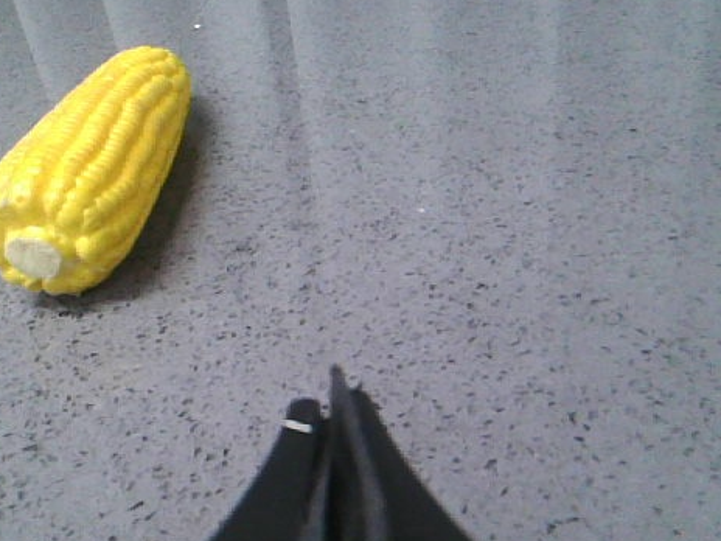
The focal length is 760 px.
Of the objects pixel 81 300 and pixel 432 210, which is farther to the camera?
pixel 432 210

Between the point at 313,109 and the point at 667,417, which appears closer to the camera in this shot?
the point at 667,417

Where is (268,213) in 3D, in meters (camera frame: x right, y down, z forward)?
(-0.035, -0.022, 0.290)

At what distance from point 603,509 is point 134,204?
16.9 centimetres

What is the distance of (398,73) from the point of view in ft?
1.314

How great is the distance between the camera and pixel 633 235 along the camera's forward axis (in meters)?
0.256

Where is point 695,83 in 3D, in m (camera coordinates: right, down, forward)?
(0.150, -0.084, 0.352)

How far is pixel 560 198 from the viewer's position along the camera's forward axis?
0.917 ft

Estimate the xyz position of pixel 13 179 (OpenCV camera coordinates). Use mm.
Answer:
(-107, -28, 230)

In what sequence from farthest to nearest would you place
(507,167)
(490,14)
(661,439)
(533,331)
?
(490,14) → (507,167) → (533,331) → (661,439)

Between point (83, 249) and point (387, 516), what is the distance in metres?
0.181

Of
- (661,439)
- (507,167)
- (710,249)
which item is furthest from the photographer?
(507,167)

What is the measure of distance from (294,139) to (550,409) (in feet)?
0.631

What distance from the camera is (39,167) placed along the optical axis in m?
0.234

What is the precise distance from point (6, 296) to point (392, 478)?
0.212 m

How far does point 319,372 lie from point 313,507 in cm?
13.1

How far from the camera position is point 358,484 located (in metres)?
0.087

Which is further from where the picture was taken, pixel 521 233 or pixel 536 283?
pixel 521 233

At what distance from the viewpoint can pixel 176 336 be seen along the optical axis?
9.15 inches

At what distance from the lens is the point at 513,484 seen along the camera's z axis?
0.582 ft

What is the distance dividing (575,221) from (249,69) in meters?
0.234

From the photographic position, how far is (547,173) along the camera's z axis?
11.64 inches

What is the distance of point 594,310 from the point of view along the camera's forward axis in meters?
0.226
